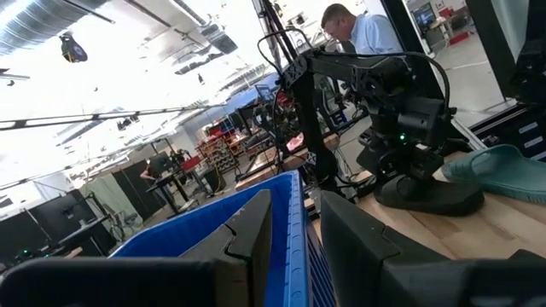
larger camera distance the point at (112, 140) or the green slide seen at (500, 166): the point at (112, 140)
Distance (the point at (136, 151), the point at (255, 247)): 661.3cm
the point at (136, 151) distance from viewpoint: 595.4cm
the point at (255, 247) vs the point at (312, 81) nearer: the point at (255, 247)
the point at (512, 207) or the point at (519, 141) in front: the point at (512, 207)
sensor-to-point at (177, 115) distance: 629.9cm
